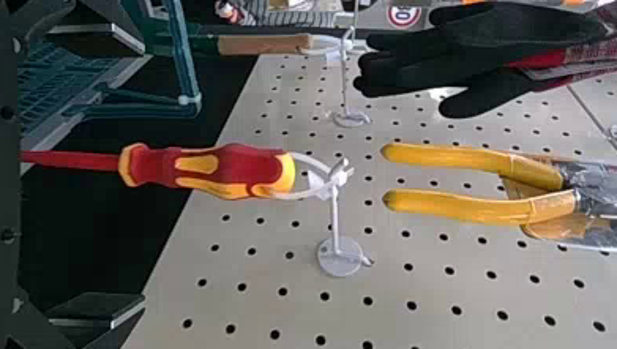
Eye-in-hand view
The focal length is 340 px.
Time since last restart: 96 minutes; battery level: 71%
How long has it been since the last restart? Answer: It has been 96 minutes since the last restart.
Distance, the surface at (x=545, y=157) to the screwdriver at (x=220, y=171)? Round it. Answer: Measured in 3D, the distance from the surface at (x=545, y=157) to the screwdriver at (x=220, y=171) is 8 inches.
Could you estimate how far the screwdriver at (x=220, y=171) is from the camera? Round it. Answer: In this image, the depth of the screwdriver at (x=220, y=171) is roughly 7 inches.
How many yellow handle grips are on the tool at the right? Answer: Two
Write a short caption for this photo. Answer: Hand tools and gloves on a pegboard
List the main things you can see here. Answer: Screwdriver, yellow-handled tool, black gloves, pegboard, hooks
